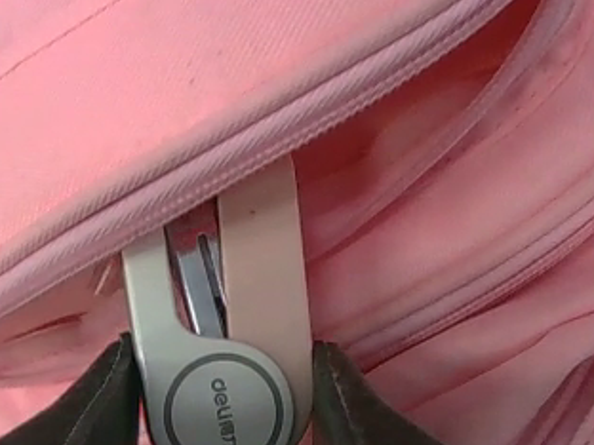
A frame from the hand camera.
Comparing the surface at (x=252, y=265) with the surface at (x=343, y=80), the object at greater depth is the surface at (x=252, y=265).
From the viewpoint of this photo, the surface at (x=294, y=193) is 14.0 cm away.
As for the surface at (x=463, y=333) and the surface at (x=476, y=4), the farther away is the surface at (x=463, y=333).
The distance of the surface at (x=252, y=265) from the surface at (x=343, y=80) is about 4.2 cm.
